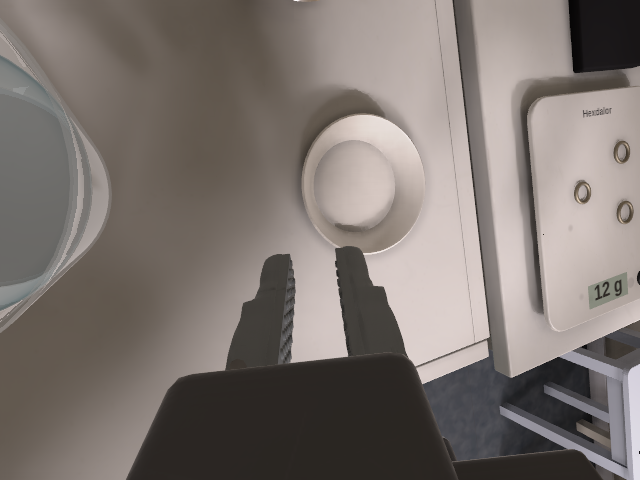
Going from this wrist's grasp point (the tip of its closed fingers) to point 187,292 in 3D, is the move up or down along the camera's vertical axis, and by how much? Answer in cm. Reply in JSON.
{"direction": "down", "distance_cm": 2.3}

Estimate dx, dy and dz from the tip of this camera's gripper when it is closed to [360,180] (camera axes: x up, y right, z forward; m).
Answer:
(0.057, 0.033, 0.128)

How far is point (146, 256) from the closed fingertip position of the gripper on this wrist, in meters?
0.135

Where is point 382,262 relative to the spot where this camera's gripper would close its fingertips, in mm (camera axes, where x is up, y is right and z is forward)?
(-6, 52, 146)

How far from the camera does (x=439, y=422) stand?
1381 millimetres

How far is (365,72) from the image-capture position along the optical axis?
0.296 meters

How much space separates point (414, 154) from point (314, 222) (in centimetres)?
9.5

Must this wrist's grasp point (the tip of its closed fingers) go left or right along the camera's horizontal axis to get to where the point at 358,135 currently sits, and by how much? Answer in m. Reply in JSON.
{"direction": "right", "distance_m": 0.031}

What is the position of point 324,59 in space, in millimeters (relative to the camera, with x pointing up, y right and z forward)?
(131, 3, 283)

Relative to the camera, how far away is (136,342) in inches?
9.85

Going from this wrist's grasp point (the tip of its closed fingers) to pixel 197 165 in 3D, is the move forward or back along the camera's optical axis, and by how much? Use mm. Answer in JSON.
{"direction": "forward", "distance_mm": 88}

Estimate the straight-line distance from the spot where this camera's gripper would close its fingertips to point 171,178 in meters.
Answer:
0.134

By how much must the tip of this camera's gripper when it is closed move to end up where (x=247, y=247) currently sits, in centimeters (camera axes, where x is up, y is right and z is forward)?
(0.7, -4.8, 10.4)

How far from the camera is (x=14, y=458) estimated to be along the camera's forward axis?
0.230m

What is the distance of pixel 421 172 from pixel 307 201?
9.4 centimetres

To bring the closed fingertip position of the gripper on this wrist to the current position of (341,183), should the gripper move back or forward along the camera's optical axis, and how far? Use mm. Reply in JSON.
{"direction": "forward", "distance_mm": 123}

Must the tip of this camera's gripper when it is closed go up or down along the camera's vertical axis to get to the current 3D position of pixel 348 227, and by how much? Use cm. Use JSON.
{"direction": "up", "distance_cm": 2.2}

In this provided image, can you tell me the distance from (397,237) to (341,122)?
0.093 metres

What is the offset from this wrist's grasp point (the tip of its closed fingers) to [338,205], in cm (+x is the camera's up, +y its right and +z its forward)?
(3.8, 1.6, 12.3)

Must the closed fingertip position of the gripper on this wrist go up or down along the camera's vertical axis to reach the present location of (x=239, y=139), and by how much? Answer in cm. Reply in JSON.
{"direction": "up", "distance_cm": 8.0}
